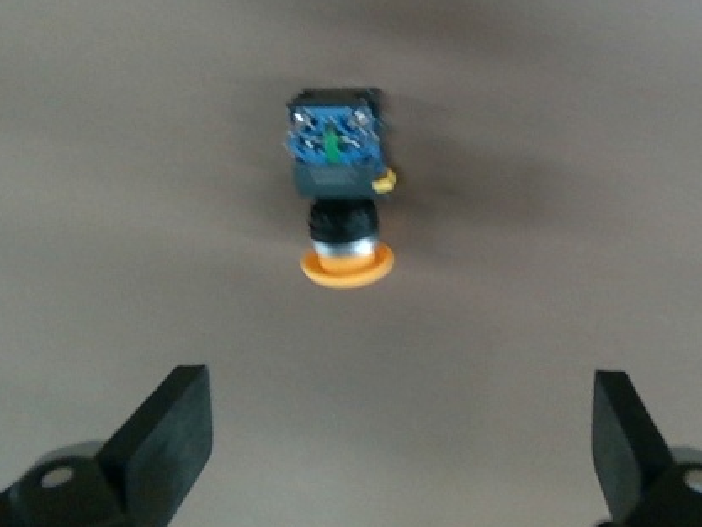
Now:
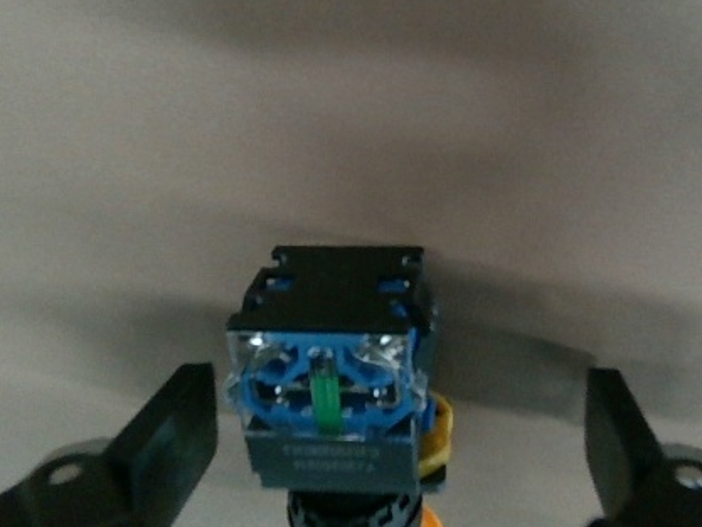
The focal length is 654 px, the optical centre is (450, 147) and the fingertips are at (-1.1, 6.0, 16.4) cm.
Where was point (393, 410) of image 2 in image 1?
[363, 152]
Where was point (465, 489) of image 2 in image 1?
[406, 235]
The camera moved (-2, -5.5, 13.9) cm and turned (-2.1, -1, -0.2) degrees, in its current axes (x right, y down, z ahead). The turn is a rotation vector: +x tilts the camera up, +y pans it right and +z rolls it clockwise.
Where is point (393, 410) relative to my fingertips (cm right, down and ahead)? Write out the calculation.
In image 1: (363, 152)
Lens distortion: small
With the camera's turn undone = (363, 152) rotated by (2.1, 1, 0.2) degrees = (375, 128)
Disparity in y = 128 - 410 = -282 px
Pixels from centre = 128 - 147 = -19 px
Depth = (focal length × move down - pixels from centre × move ahead) / disparity = (654 × (-5.5) - (-19) × 13.9) / (-282) = (-3597 - (-264.1)) / (-282) = -3332.9 / (-282) = 11.8 cm
Right of the camera = (x - centre x) × depth / focal length = (393 - 450) × 11.8 / 654 = -1.0 cm
Down from the camera = (y - centre y) × depth / focal length = (410 - 147) × 11.8 / 654 = 4.7 cm
Offset = (right, down, depth) - fingertips = (-1.0, 4.7, 11.8) - (-1.1, 6.0, 16.4) = (0.1, -1.3, -4.6) cm
Is that point where the fingertips would close? maybe
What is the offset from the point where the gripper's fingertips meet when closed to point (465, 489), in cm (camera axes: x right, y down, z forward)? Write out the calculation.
In image 1: (406, 235)
Lens distortion: small
With the camera's turn undone = (406, 235) rotated by (2.1, 1, 0.2) degrees = (417, 210)
Disparity in y = 210 - 489 = -279 px
Pixels from centre = 210 - 147 = 63 px
Depth = (focal length × move down - pixels from centre × move ahead) / disparity = (654 × (-5.5) - 63 × 13.9) / (-279) = (-3597 - 875.7) / (-279) = -4472.7 / (-279) = 16.0 cm
Right of the camera = (x - centre x) × depth / focal length = (465 - 450) × 16.0 / 654 = 0.4 cm
Down from the camera = (y - centre y) × depth / focal length = (489 - 147) × 16.0 / 654 = 8.4 cm
Offset = (right, down, depth) - fingertips = (0.4, 8.4, 16.0) - (-1.1, 6.0, 16.4) = (1.5, 2.4, -0.4) cm
Is that point where the fingertips would close? no
